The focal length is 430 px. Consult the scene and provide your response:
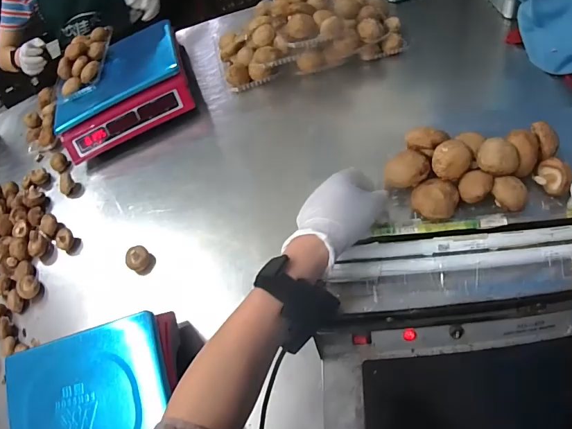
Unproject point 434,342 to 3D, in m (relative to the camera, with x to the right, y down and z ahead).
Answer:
(0.161, 0.143, 0.433)

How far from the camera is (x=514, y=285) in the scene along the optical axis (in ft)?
1.270

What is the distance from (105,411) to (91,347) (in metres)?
0.090

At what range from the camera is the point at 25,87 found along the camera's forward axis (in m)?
1.866

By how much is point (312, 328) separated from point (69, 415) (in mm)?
362

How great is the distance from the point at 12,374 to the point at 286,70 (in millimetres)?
741

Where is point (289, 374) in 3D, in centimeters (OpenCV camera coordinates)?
(0.1, 21.5, 54.4)

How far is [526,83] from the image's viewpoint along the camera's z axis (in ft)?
2.660

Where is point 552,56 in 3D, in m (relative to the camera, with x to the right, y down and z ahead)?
(0.526, -0.322, 0.688)

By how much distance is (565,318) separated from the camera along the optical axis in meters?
0.394

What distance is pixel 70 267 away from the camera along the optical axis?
733mm

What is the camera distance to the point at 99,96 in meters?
0.782

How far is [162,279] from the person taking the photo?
26.76 inches

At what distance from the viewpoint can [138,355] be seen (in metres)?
0.502

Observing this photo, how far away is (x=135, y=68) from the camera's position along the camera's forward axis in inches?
31.51

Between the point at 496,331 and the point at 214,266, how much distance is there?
0.434 m
